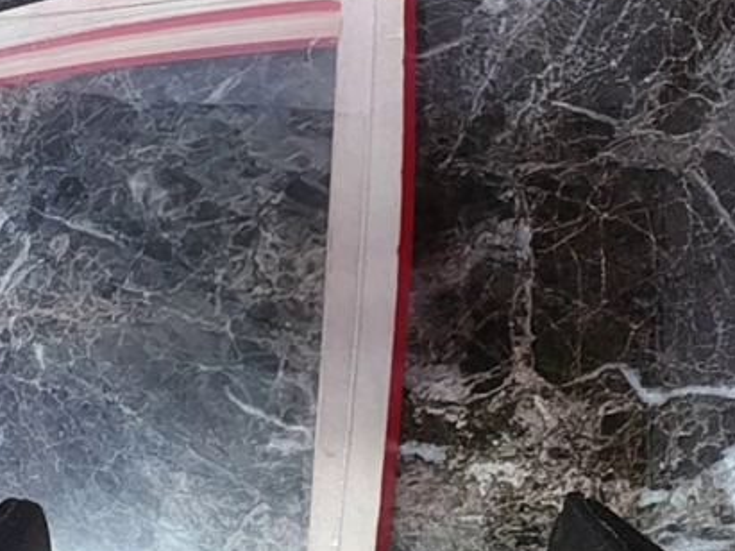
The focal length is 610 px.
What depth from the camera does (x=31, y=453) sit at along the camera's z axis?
17.8cm

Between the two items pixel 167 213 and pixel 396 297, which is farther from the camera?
pixel 167 213

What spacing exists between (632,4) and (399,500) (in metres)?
0.144

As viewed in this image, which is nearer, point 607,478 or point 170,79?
point 607,478

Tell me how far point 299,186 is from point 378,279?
0.040 meters

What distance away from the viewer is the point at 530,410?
14.6 cm

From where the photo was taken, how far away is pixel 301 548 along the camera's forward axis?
0.515 feet

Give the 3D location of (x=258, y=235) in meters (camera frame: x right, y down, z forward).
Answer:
(-0.029, -0.011, 0.164)

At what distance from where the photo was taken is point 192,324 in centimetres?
16.7

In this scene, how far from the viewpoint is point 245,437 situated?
16.2cm

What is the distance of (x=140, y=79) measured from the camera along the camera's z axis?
0.574 ft

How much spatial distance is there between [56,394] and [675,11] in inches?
8.50

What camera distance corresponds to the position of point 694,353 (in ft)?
0.454

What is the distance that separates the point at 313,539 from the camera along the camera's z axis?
0.491 ft

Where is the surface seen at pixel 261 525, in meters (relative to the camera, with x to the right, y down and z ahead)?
(-0.028, 0.070, 0.160)

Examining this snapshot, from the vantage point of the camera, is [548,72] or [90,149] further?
[90,149]

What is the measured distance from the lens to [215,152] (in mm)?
168

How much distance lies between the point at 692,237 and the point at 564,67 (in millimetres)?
54

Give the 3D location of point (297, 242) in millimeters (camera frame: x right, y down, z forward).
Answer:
(-18, -9, 161)

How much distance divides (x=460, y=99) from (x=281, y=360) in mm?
83
